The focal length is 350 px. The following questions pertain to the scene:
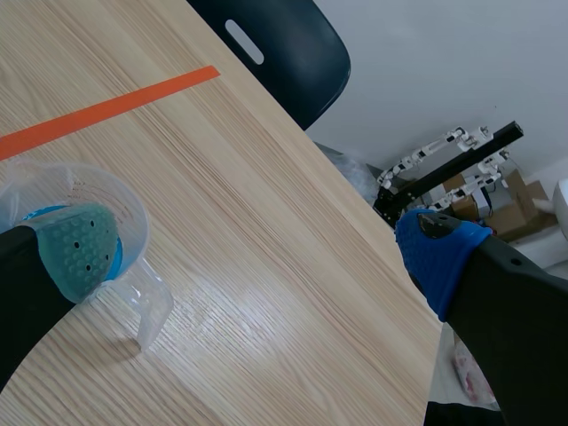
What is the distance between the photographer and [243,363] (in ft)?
1.10

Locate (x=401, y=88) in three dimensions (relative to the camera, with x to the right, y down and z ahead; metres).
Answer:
(0.452, -0.496, 1.395)

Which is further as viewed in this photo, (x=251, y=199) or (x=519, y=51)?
(x=519, y=51)

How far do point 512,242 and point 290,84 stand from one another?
1.93 m

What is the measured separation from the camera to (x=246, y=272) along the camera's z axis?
384mm

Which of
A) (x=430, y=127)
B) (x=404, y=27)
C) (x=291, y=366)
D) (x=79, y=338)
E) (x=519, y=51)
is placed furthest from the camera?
(x=430, y=127)

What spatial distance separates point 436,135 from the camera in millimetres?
1659

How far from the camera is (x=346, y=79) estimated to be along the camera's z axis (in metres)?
0.62

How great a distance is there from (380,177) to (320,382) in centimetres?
160.8

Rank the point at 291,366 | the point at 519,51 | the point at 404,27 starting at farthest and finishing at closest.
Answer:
the point at 519,51 > the point at 404,27 > the point at 291,366

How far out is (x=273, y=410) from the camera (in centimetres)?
33.4

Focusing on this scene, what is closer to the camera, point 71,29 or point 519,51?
point 71,29

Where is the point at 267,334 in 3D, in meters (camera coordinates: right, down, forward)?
(-0.023, 0.130, 0.366)

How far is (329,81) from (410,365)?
48.3cm

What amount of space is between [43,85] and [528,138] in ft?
6.60

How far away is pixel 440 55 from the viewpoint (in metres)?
1.27

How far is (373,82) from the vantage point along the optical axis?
1.36 metres

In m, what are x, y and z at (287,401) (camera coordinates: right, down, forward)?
(-0.002, 0.191, 0.346)

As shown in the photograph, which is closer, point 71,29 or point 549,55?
point 71,29

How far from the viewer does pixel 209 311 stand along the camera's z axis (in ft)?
1.11

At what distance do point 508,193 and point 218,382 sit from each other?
2.11 meters

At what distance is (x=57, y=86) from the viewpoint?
34.8 centimetres

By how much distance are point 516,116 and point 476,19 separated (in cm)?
62.8
